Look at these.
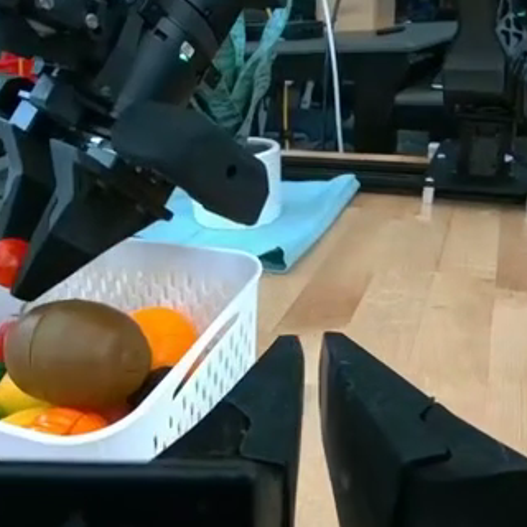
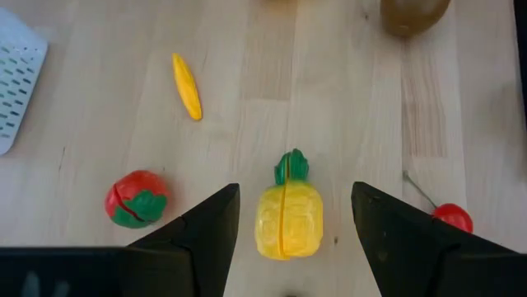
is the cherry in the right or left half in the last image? Right.
